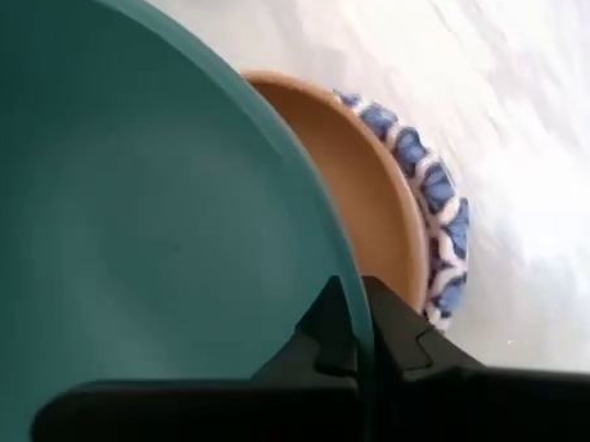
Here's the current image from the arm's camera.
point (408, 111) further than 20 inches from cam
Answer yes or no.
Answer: No
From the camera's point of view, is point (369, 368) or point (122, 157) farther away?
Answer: Point (122, 157)
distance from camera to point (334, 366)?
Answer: 2.4 inches
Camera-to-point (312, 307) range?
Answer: 3.3 inches
